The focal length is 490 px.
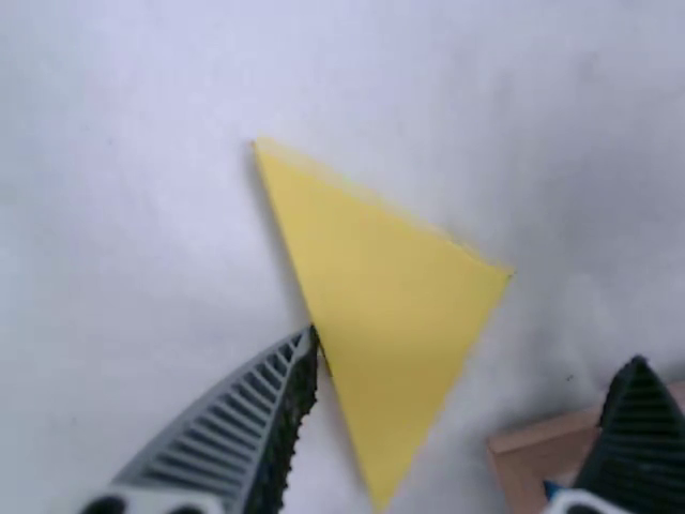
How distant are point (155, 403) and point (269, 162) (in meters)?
0.074

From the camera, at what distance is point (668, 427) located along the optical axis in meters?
0.094

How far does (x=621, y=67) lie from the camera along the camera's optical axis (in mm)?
116

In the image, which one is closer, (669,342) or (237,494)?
(237,494)

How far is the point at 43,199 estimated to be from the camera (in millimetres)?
127

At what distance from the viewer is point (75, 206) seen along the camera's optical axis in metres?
0.127

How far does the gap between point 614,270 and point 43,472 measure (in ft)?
0.547

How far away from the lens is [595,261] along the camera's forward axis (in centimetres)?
12.6

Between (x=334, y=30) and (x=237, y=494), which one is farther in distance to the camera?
(x=334, y=30)

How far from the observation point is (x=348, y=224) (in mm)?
124

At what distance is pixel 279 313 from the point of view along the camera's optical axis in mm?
131

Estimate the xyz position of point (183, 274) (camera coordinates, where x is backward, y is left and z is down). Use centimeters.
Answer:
(-13.0, 3.9, 0.6)

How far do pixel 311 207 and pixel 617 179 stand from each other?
7.7 centimetres

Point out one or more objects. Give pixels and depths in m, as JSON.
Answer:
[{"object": "yellow triangle", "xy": [375, 320], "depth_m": 0.128}]

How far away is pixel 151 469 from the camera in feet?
0.280

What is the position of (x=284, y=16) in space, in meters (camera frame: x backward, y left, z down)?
(-0.119, 0.011, -0.057)

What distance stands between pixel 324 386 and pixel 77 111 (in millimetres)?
96
